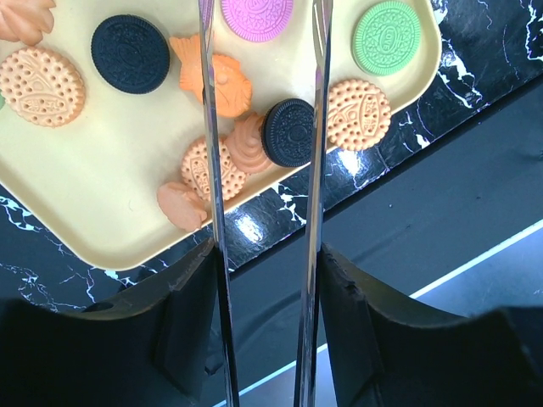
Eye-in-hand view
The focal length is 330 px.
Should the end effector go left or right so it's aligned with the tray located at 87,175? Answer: left
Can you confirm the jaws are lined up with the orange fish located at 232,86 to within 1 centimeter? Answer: No
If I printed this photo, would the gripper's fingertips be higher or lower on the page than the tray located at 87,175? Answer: Lower
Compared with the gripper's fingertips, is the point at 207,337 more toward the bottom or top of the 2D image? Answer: Bottom
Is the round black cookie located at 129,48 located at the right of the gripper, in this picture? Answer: No
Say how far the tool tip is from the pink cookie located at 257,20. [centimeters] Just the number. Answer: 15.0
